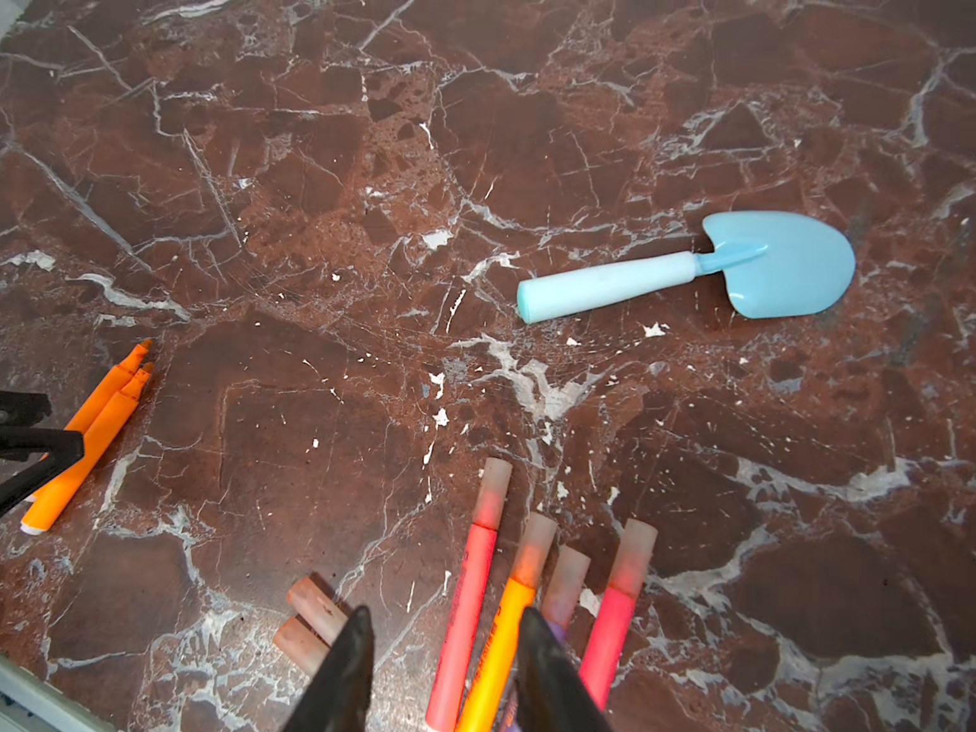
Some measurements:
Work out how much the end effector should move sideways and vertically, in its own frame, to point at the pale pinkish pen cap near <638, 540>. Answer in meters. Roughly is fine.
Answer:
right 0.11 m, down 0.08 m
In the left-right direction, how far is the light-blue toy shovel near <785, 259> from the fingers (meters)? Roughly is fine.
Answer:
right 0.21 m
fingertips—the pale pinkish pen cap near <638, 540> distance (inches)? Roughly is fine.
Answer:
7 in
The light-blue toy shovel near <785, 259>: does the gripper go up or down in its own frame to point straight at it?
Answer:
up
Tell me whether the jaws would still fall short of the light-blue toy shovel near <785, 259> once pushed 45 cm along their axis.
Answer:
no
